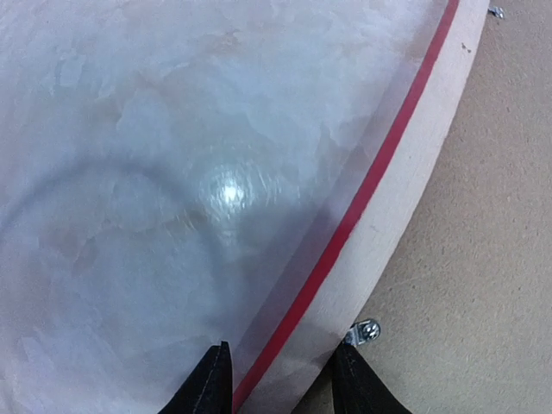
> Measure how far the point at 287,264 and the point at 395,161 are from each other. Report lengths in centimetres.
5.4 centimetres
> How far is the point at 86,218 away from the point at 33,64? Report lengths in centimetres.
9.0 centimetres
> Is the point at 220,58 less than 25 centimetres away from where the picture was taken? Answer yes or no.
yes
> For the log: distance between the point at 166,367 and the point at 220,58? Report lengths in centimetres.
12.5 centimetres
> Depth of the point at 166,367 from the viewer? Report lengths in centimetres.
10.3 centimetres
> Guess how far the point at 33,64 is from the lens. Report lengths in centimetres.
10.6 centimetres
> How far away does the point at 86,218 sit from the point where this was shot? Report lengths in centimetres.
10.4 centimetres
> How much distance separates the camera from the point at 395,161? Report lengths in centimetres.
10.5 centimetres
